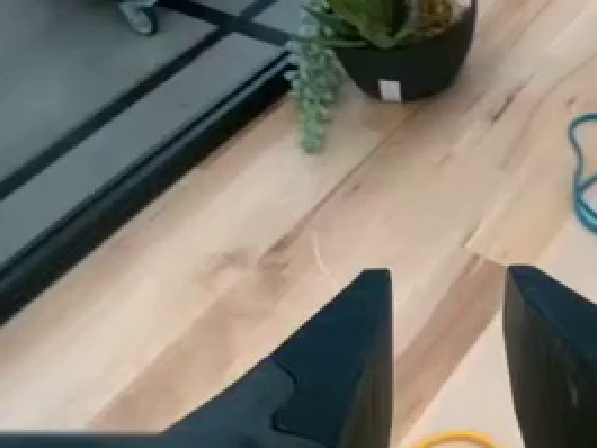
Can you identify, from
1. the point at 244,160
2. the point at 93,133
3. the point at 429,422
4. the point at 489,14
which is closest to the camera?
the point at 429,422

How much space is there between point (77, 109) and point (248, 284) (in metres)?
1.93

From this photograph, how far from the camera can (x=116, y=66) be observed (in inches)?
91.93

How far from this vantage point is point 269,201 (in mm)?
447

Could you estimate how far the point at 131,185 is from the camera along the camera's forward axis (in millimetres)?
463

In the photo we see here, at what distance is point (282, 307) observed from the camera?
1.273ft

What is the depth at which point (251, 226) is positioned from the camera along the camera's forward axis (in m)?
0.44

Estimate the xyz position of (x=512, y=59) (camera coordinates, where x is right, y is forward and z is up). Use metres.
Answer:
(0.149, 0.491, 0.115)

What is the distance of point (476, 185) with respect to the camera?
1.361 feet

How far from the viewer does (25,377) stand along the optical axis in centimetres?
39.8

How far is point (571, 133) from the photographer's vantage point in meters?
0.43

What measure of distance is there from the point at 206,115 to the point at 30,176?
1.65m

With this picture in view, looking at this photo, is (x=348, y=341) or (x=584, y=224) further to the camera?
(x=584, y=224)

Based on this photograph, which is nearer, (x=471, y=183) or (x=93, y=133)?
(x=471, y=183)

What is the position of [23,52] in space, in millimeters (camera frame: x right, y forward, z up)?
(-910, 2528, 576)

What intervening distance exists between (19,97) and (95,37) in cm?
34.5

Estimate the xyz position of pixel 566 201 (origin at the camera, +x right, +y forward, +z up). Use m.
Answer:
(0.148, 0.390, 0.012)

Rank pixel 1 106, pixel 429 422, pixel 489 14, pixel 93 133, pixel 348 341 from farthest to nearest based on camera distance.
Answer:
pixel 1 106, pixel 93 133, pixel 489 14, pixel 429 422, pixel 348 341

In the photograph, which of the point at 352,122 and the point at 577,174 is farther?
the point at 352,122

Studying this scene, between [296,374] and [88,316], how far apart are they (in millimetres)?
363

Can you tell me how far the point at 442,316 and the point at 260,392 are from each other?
30.0cm

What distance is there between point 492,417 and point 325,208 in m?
0.16

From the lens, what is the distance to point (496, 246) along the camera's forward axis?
38.1cm
